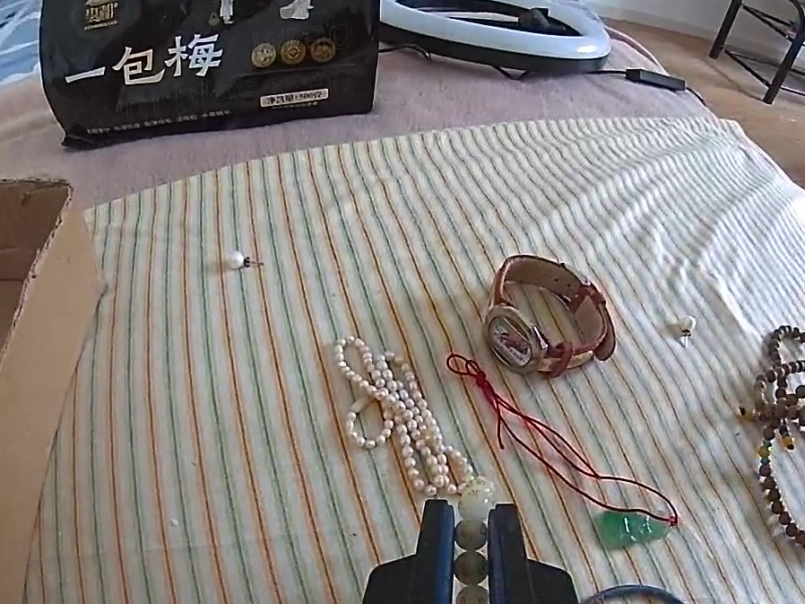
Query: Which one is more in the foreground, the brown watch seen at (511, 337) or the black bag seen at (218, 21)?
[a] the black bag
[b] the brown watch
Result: [b] the brown watch
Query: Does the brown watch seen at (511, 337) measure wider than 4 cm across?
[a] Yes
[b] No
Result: [a] Yes
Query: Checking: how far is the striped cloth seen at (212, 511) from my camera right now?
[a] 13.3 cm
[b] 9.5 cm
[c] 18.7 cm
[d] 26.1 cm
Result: [c] 18.7 cm
